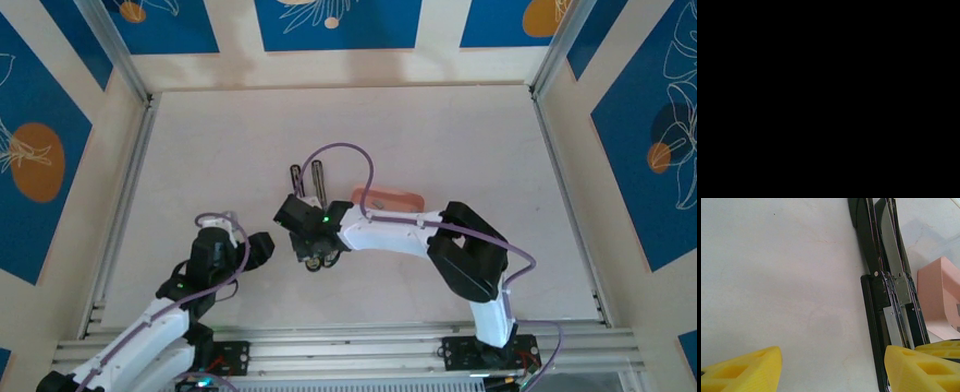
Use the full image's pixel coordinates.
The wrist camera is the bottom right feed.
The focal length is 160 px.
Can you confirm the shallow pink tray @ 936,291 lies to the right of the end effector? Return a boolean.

true

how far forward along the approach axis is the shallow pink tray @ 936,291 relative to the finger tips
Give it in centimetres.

15.0 centimetres

